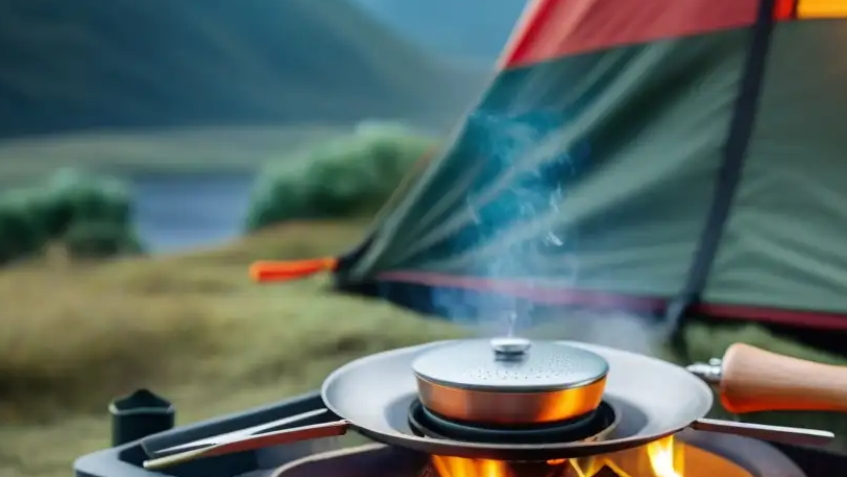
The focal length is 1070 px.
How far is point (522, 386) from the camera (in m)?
0.94
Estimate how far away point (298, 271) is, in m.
2.53
